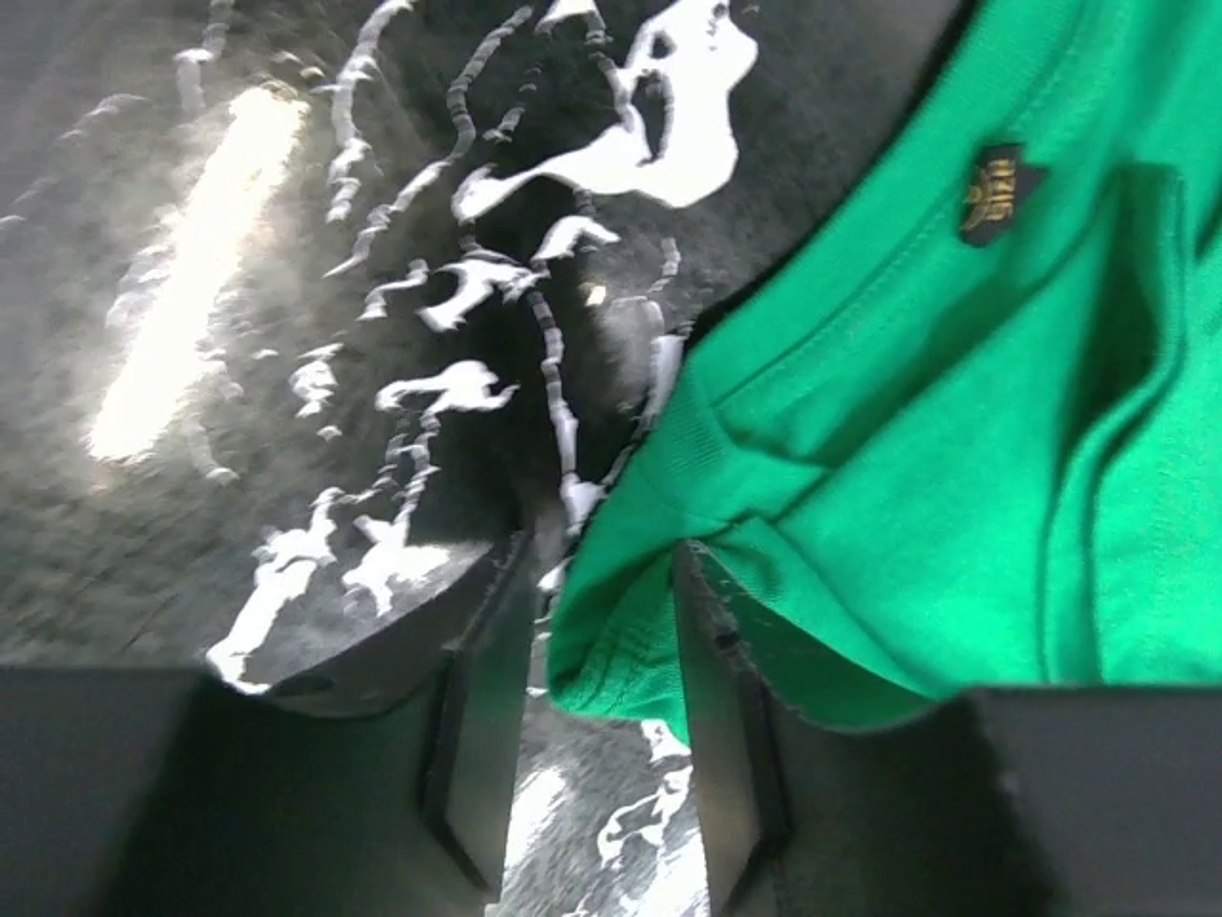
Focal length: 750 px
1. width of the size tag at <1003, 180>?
about 0.011 m
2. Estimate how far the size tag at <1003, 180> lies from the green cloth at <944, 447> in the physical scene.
about 0.055 m
